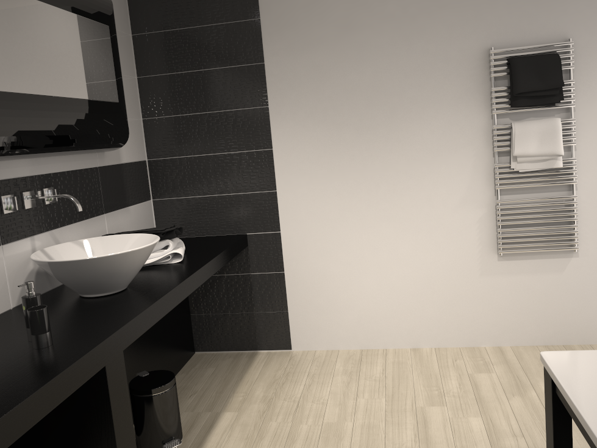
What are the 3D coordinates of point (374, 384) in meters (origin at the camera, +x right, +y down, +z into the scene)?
(0.45, 0.94, 3.19)

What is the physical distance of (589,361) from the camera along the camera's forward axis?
1.75 metres

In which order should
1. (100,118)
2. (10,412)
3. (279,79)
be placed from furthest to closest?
(279,79)
(100,118)
(10,412)

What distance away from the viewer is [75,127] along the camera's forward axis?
2501mm

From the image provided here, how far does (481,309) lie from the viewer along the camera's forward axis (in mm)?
3536

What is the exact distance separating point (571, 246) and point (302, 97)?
193 centimetres

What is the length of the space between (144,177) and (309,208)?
1.15 m

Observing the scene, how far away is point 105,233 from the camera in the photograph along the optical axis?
316 centimetres

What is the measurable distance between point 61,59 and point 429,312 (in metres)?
2.63

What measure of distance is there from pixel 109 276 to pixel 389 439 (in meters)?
1.52

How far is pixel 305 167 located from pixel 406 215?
2.39ft

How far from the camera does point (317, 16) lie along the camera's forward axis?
133 inches

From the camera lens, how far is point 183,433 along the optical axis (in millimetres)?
2863

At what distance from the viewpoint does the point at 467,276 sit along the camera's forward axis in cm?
351

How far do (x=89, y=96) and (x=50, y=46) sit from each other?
0.33 metres

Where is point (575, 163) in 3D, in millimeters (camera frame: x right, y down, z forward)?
(1678, -367, 3250)

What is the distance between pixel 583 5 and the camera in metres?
3.13

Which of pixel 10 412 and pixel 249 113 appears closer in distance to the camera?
pixel 10 412

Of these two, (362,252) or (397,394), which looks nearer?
(397,394)

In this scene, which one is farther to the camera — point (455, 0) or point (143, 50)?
point (143, 50)

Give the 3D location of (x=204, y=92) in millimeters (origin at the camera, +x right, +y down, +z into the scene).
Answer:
(-627, -878, 3583)

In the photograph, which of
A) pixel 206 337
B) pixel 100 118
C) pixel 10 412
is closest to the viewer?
pixel 10 412

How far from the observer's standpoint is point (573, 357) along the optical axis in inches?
70.5
